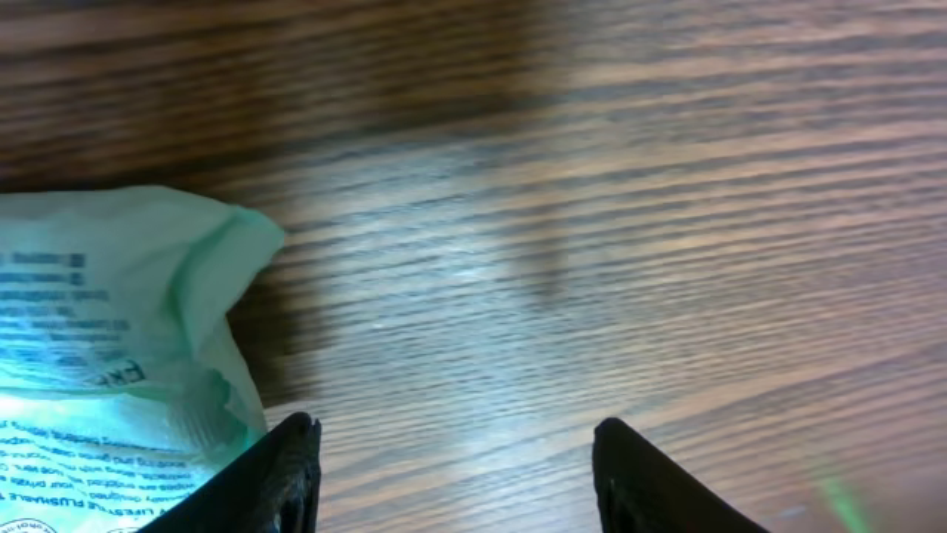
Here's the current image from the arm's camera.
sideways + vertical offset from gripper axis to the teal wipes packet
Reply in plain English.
4.7 cm to the left and 4.4 cm up should do it.

